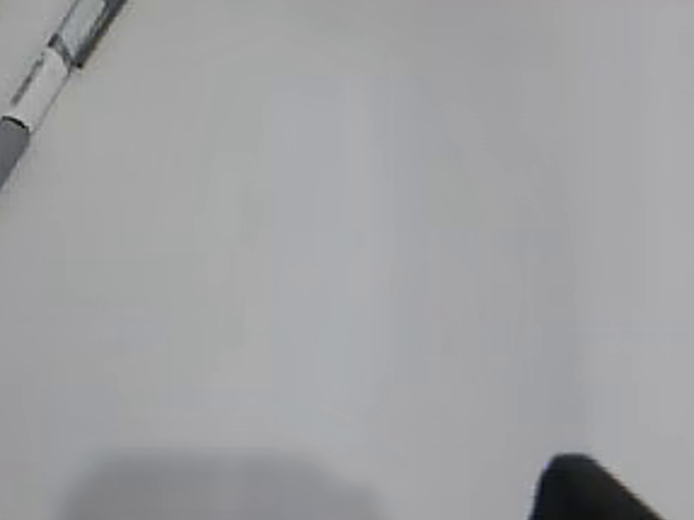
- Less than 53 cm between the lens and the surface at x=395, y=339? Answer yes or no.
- yes
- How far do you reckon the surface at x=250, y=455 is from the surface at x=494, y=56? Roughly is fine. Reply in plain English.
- I'd say 17 cm.
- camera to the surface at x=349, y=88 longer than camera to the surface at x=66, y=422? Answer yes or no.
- yes
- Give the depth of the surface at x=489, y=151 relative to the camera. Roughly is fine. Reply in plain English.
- 41 cm from the camera.
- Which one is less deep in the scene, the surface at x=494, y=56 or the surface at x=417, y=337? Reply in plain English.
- I'd say the surface at x=417, y=337.
